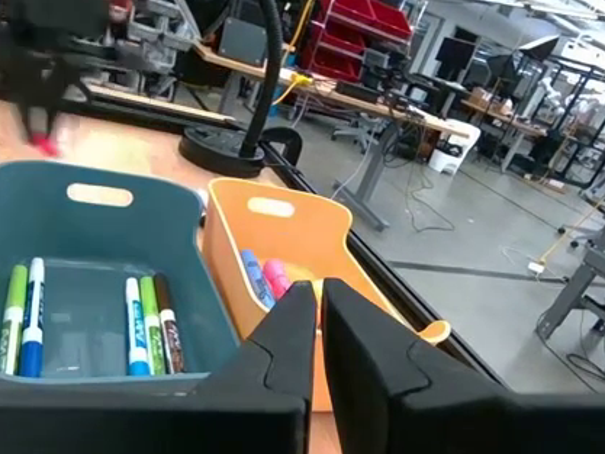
The spot at pixel (363, 221) is how far from the camera?
3.28 m.
How far off is the spot at pixel (547, 241) from the spot at pixel (31, 276)?
4.57 m.
Please compute the straight-line distance between the spot at pixel (586, 216) and the spot at pixel (60, 258).
5.23 m.
camera to the spot at pixel (106, 287) distance pls
0.34 m.
What's the range from the camera to the spot at pixel (31, 276)?
0.31 m.
Which would the camera see as farther away: the spot at pixel (547, 241) or the spot at pixel (303, 25)?
The spot at pixel (547, 241).
Depth of the spot at pixel (586, 216) from the viewer?
4.69 m.
Give me the depth of the spot at pixel (60, 258).
0.35 m.
